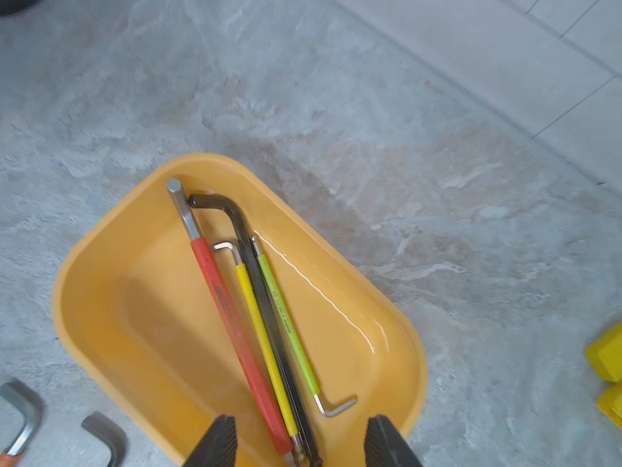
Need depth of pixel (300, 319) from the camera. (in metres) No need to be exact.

0.27 metres

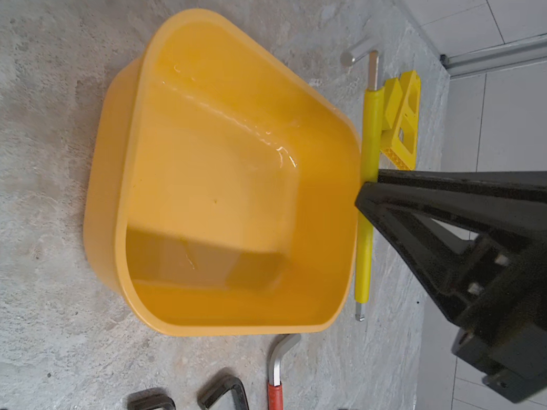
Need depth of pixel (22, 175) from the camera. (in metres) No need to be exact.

0.16 metres

